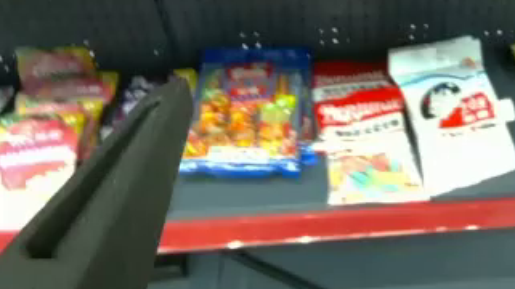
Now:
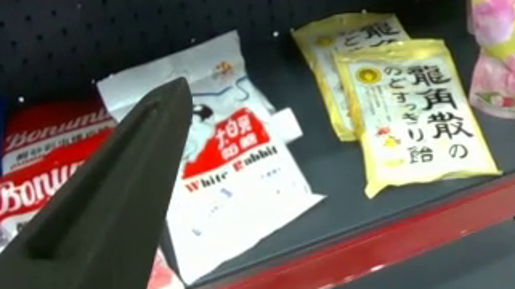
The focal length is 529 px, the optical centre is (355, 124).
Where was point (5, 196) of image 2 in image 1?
[327, 113]
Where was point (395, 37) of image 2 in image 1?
out of view
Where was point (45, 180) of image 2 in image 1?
[353, 109]
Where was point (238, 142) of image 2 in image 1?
[475, 113]
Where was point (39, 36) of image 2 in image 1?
[350, 15]
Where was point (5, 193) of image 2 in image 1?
[327, 111]
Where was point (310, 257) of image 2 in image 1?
[511, 200]
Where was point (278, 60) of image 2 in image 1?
[497, 63]
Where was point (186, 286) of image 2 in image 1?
[431, 196]
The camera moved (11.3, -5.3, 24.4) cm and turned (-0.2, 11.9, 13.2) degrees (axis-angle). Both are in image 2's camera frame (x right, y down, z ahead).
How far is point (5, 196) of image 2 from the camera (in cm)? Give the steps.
In image 1: (327, 113)
Lens distortion: small
With the camera's turn undone = (327, 113) rotated by (0.2, -11.9, -13.2) degrees = (213, 131)
Parallax in x = 213 − 5 = 208 px
Pixels from centre = 213 − 355 = -142 px
Depth = (focal length × move right − pixels from centre × move ahead) ÷ parallax = (529 × 11.3 − (-142) × 24.4) ÷ 208 = (5977.7 − (-3464.8)) ÷ 208 = 9442.5 ÷ 208 = 45.4 cm
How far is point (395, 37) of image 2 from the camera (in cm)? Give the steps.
In image 1: out of view, so can't triangulate
Depth ≈ 62.6 cm
